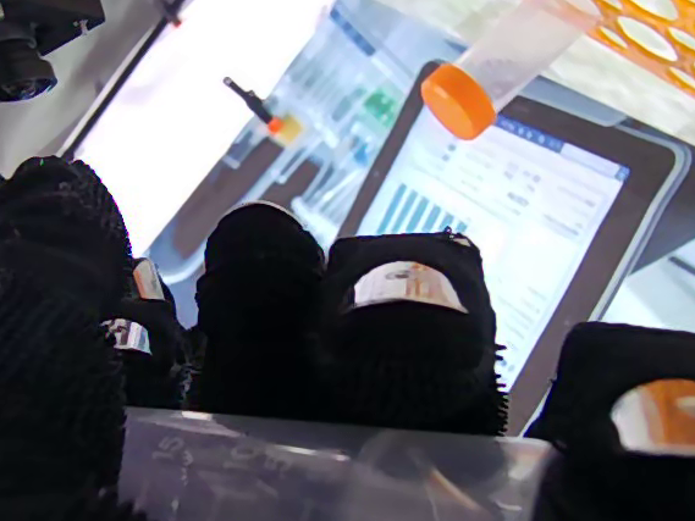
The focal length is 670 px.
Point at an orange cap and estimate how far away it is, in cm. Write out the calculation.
Pixel: (457, 100)
Opposite edges: (431, 74), (485, 129)
Size in the image = √((485 − 431)² + (129 − 74)²) = 77 px
True size ≈ 3.3 cm
Distance from the camera = focal length × true size / size in the image = 670 × 3.3 / 77 = 28.7 cm
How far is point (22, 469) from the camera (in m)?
0.064
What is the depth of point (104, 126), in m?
1.430
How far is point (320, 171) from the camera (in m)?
0.988
